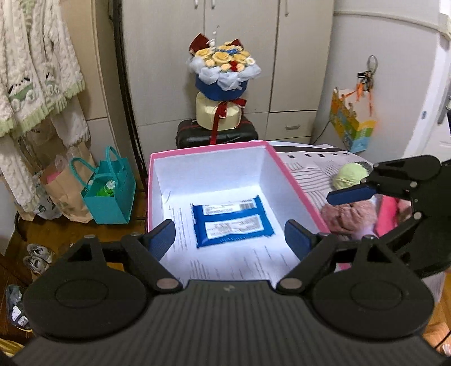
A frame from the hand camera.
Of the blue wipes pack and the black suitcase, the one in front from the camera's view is the blue wipes pack.
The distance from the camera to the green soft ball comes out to 38.6 centimetres.
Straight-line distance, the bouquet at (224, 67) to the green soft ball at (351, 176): 52.5 centimetres.
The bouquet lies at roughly 65.1 centimetres from the camera.
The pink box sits 35.1 centimetres from the camera.
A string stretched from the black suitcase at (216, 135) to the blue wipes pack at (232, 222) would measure 56.8 centimetres.
